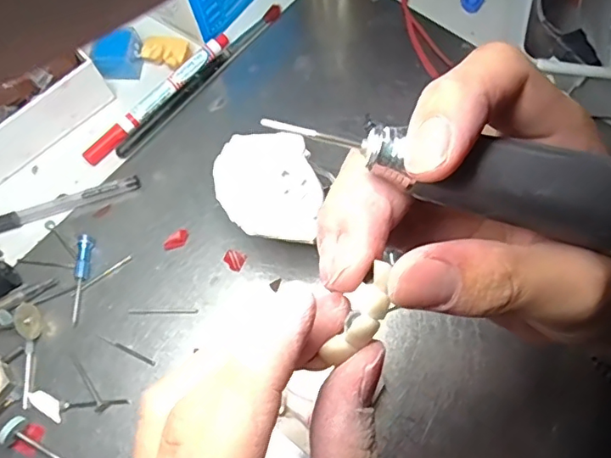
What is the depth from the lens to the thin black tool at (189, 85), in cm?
39.1
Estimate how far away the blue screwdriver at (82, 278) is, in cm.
33.8
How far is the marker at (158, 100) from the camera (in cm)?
38.4
